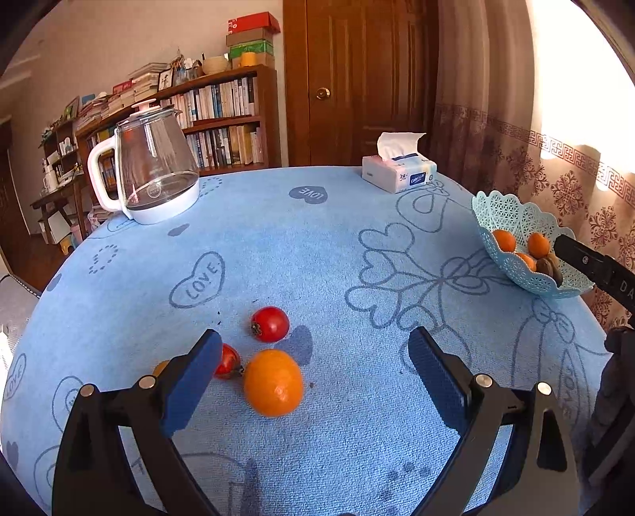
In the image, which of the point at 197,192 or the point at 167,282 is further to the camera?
the point at 197,192

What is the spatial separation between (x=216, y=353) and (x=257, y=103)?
1249 mm

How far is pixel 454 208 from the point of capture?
1.176 ft

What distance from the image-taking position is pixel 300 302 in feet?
0.711

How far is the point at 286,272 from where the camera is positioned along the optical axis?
248 millimetres

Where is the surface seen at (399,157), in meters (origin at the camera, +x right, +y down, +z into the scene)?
(0.158, -0.196, 0.411)

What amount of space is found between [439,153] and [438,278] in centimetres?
99.4

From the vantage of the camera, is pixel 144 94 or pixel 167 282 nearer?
pixel 167 282

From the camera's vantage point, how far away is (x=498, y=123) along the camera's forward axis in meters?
0.648

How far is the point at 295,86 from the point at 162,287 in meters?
1.301

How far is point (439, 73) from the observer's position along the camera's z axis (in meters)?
0.777

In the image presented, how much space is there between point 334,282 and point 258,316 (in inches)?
3.47

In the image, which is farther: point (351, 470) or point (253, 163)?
point (253, 163)

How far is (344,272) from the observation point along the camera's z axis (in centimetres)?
24.6

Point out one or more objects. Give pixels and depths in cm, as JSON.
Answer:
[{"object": "loose orange", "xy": [273, 382], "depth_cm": 12.8}]

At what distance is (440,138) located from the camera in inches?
36.01

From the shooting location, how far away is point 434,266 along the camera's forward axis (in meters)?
0.249

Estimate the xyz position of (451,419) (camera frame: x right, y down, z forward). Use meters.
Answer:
(0.047, 0.054, 0.061)
